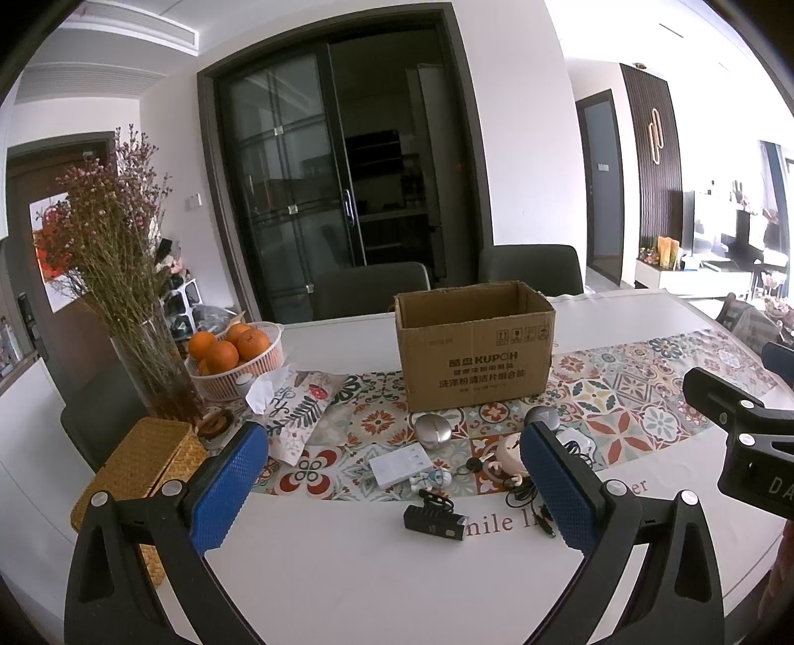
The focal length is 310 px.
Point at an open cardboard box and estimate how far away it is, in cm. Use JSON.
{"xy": [474, 348], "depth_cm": 41.3}
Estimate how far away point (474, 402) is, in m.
0.460
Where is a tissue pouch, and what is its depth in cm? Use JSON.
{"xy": [297, 412], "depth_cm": 44.2}
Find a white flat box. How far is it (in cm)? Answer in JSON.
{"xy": [400, 464], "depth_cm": 37.3}
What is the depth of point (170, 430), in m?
0.358
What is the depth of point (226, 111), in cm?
128.9
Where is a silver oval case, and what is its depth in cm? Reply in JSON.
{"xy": [432, 430], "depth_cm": 40.4}
